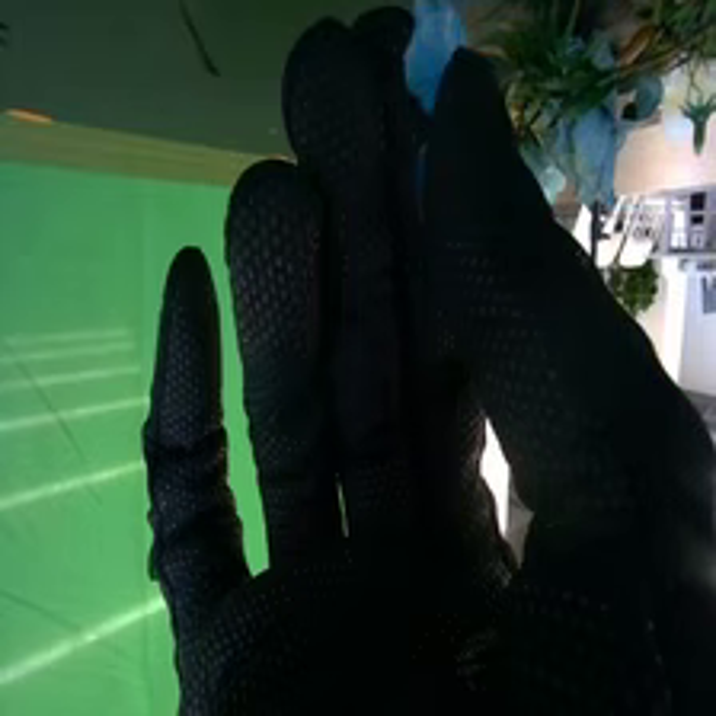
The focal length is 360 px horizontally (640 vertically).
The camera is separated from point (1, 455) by 55.7 cm.
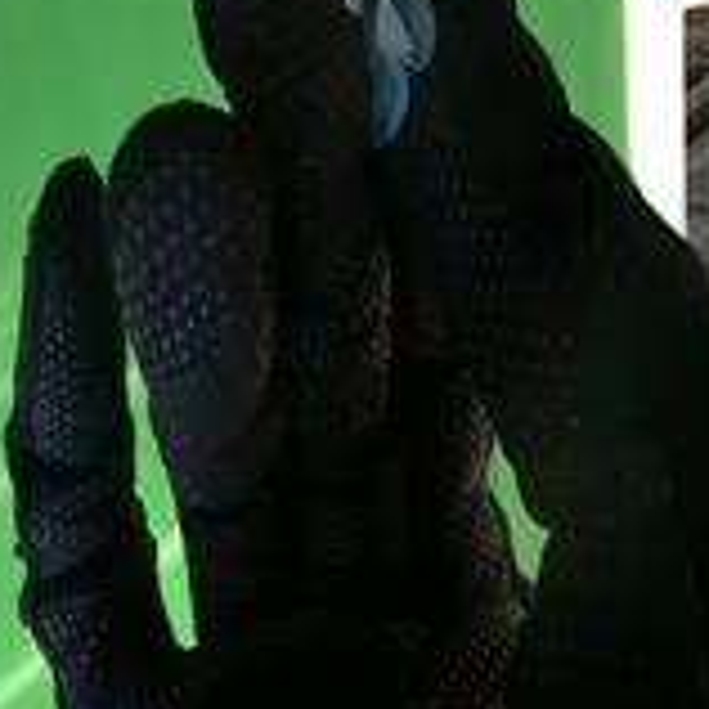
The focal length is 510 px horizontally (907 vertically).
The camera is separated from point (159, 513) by 68.7 cm.
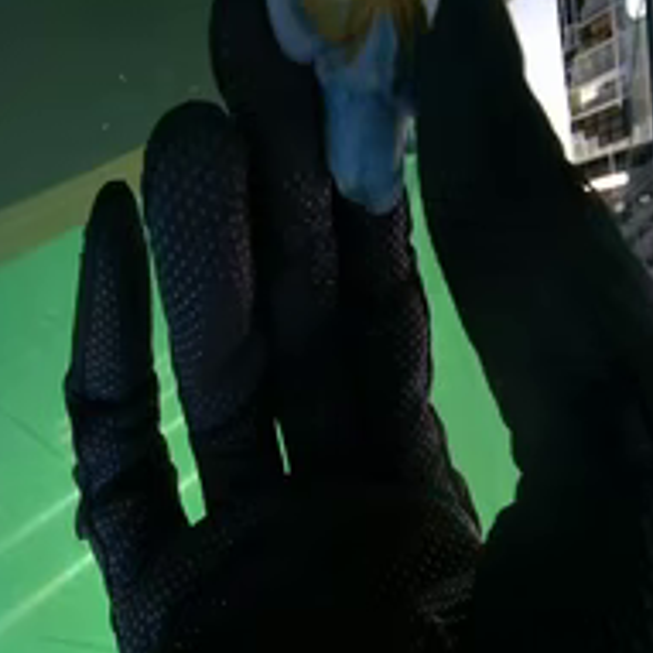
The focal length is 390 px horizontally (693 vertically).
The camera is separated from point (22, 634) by 62.6 cm.
